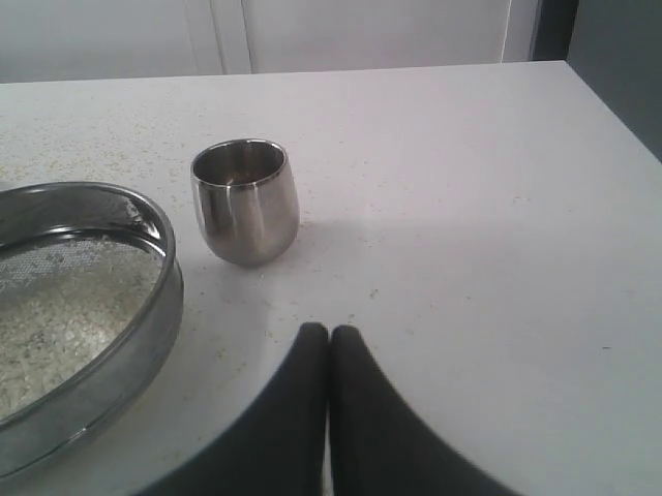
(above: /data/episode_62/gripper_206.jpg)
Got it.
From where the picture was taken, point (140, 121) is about 62 cm away.
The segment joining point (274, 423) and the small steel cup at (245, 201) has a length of 28 cm.
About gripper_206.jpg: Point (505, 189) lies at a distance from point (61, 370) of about 37 cm.
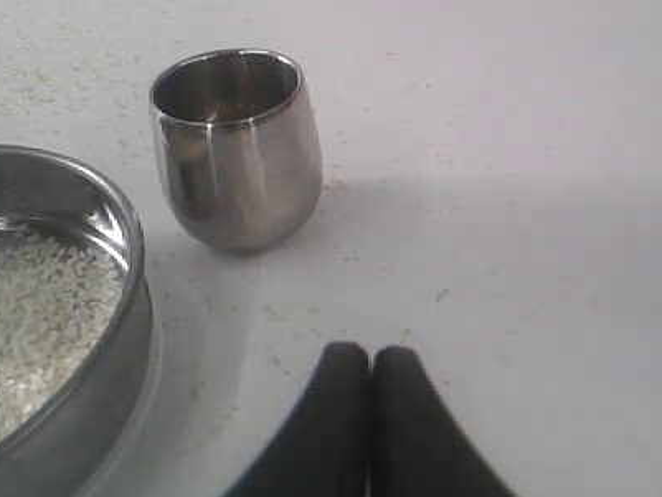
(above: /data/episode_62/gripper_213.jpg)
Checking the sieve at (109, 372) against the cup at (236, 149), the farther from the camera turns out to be the cup.
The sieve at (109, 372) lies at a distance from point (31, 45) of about 38 cm.
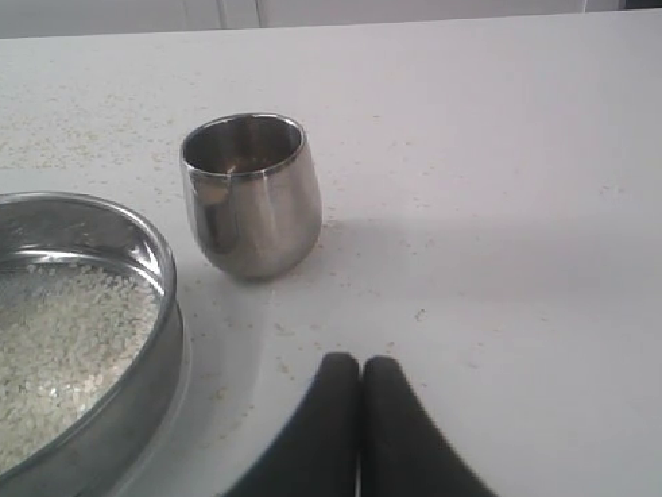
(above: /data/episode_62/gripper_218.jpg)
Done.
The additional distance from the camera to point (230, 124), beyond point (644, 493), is 12 cm.
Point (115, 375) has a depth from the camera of 35 cm.
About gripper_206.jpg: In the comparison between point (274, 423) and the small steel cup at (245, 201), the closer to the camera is point (274, 423).
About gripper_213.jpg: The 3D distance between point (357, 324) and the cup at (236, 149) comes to 9 cm.
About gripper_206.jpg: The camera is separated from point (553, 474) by 25 cm.
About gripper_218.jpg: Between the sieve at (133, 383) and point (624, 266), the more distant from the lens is point (624, 266).
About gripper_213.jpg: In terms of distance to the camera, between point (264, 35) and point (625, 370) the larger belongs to point (264, 35).
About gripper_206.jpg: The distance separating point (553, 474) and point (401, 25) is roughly 79 cm.
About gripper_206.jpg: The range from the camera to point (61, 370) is 31 cm.
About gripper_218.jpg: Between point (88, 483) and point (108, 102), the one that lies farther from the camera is point (108, 102).
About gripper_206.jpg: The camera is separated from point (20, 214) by 35 cm.
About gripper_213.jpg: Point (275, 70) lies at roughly 38 cm from the camera.
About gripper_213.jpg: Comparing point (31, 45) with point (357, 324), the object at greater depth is point (31, 45).
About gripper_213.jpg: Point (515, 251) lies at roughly 38 cm from the camera.
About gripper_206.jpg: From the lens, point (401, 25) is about 88 cm away.
